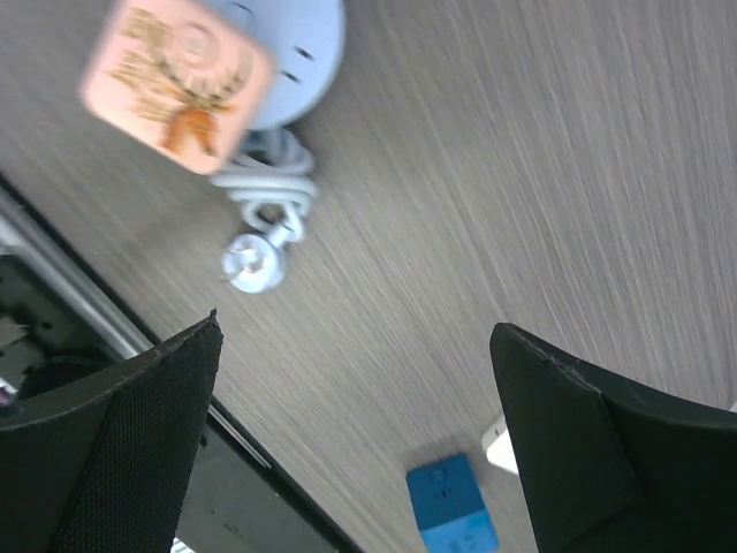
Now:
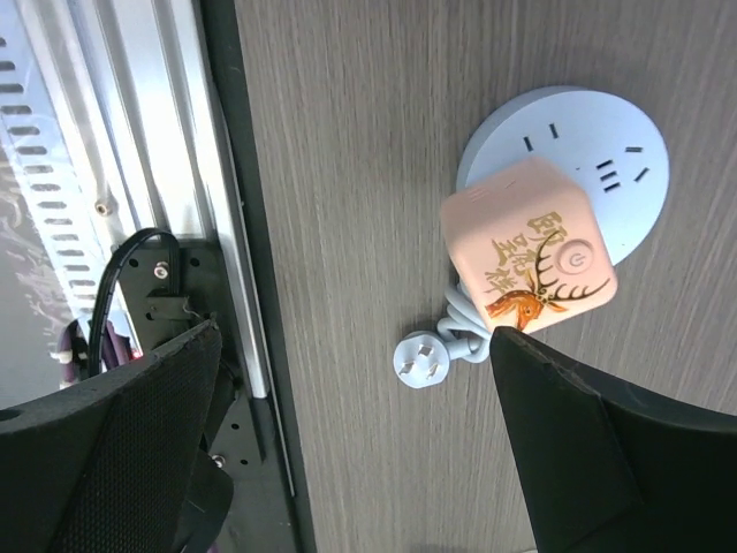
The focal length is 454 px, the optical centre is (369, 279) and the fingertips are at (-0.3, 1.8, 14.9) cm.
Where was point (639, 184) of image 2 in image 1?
out of view
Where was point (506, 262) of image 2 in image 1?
[135, 86]
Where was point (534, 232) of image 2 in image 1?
[133, 41]
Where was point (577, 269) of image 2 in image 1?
[204, 55]
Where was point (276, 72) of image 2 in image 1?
out of view
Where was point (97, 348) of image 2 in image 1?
out of view
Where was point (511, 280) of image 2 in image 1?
[157, 103]
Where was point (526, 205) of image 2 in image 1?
[108, 17]
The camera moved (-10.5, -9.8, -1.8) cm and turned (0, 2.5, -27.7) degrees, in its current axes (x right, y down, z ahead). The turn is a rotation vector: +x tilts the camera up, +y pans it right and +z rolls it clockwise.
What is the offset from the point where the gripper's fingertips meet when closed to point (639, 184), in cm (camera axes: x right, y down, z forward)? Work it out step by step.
In image 1: out of view, so can't triangulate
Estimated depth ≈ 22.2 cm
Right of the camera ≈ 13.4 cm
Down from the camera ≈ -4.7 cm
From the fingertips = (right, down, depth) - fingertips = (13.4, -4.7, 22.2) - (-0.3, 1.8, 14.9) = (13.7, -6.5, 7.3) cm
Would closing now pinch that exact spot? no
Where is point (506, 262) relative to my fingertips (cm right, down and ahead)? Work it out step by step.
In image 1: (135, 86)
Lens distortion: small
Corrected for the turn = (135, 86) rotated by (0, -2.5, 27.7) degrees = (230, -11)
Disparity in x = 230 - 506 = -276 px
Pixels from centre = 230 - 369 = -139 px
Depth = (focal length × move right - pixels from centre × move ahead) / disparity = (454 × (-10.5) - (-139) × (-1.8)) / (-276) = (-4767 - 250.2) / (-276) = -5017.2 / (-276) = 18.2 cm
Right of the camera = (x - centre x) × depth / focal length = (506 - 369) × 18.2 / 454 = 5.5 cm
Down from the camera = (y - centre y) × depth / focal length = (262 - 279) × 18.2 / 454 = -0.7 cm
From the fingertips = (right, down, depth) - fingertips = (5.5, -0.7, 18.2) - (-0.3, 1.8, 14.9) = (5.8, -2.5, 3.3) cm
Would closing now pinch that exact spot? no
